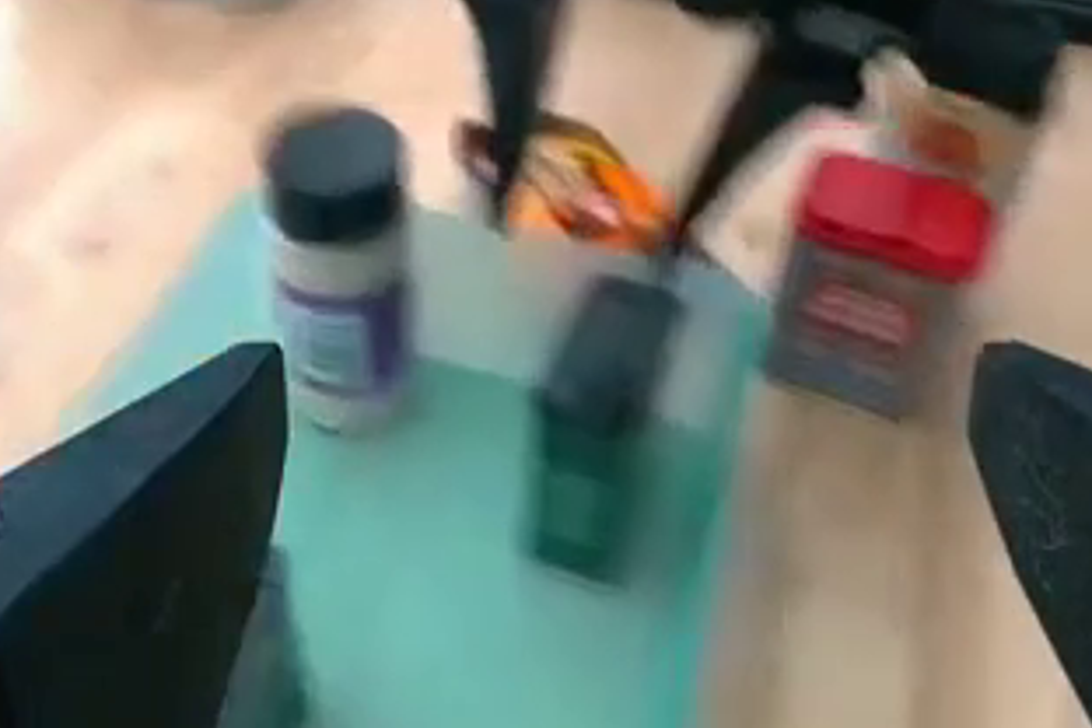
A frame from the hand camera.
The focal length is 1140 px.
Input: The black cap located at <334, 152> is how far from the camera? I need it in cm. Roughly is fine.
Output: 35 cm
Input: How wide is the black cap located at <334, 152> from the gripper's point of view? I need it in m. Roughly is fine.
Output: 0.04 m
